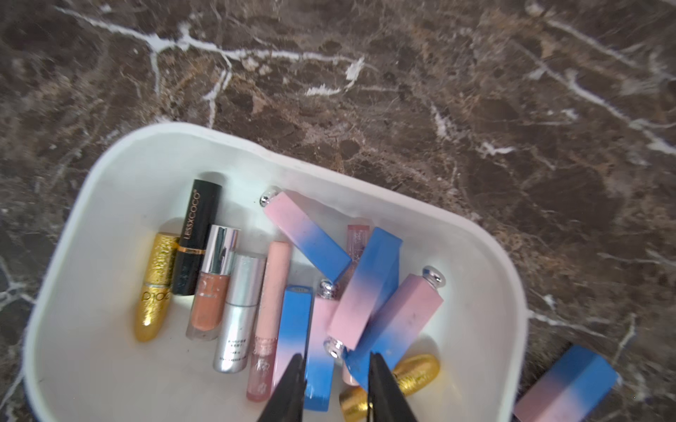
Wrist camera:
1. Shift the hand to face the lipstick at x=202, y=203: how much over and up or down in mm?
98 to the left / 16 up
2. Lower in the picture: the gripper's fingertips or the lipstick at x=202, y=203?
the gripper's fingertips
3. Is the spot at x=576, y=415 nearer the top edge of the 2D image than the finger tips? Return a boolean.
false
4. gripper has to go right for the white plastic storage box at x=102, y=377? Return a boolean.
false
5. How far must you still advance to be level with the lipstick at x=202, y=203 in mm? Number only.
93
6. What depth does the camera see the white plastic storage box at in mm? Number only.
143
